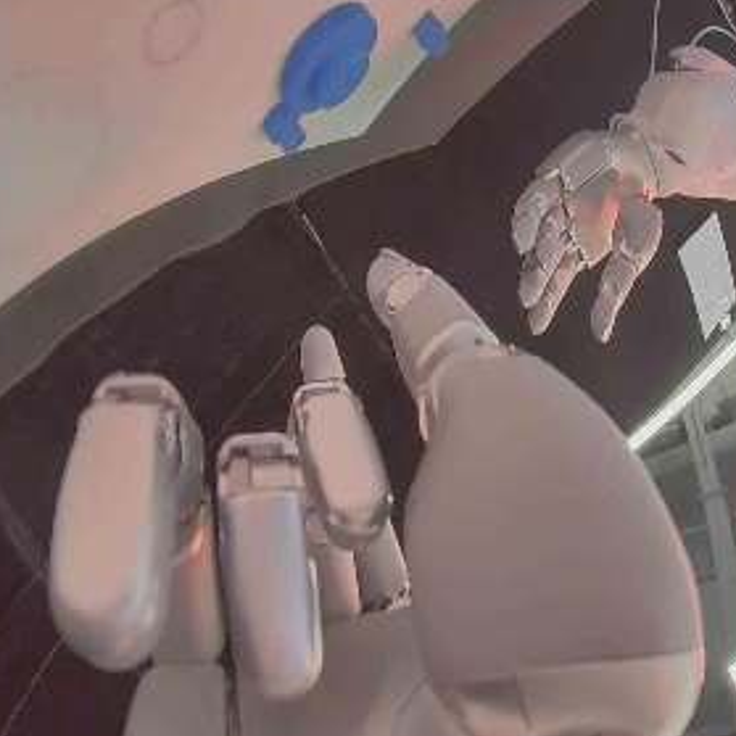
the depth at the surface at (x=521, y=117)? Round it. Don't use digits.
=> sixty-three centimetres
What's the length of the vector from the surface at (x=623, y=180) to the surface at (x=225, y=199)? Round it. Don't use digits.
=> thirty centimetres
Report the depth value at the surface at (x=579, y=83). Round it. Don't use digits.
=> fifty-six centimetres
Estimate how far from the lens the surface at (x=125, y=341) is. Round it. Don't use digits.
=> sixty-three centimetres
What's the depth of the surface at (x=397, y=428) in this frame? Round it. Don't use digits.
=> ninety-six centimetres
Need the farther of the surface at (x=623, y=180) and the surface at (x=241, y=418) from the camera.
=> the surface at (x=241, y=418)
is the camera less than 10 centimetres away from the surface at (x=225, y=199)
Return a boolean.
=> false
